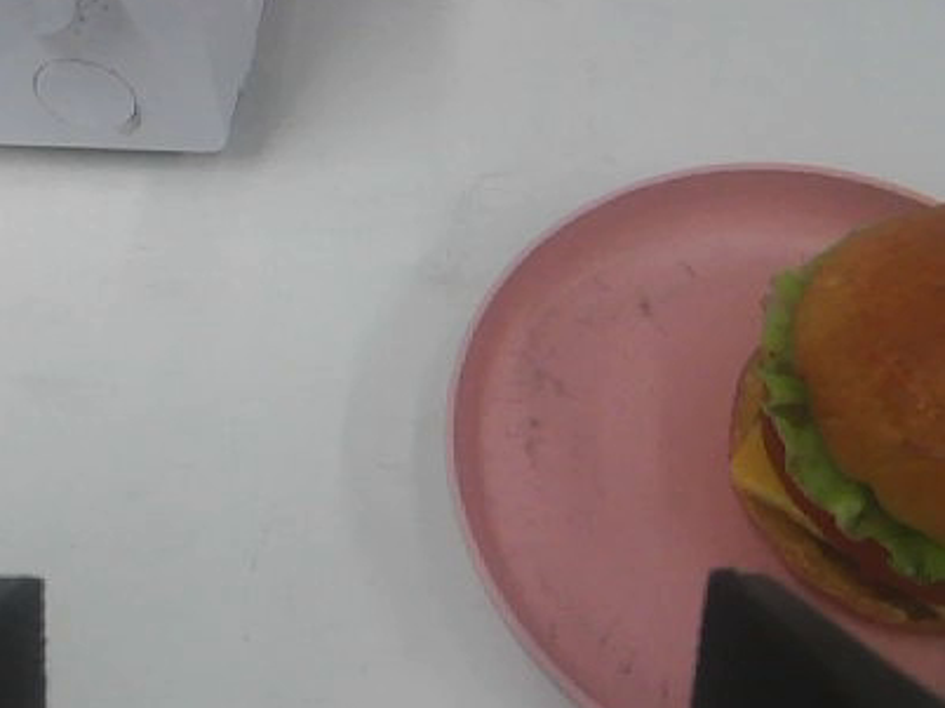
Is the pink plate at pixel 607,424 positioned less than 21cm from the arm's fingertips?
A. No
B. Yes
A. No
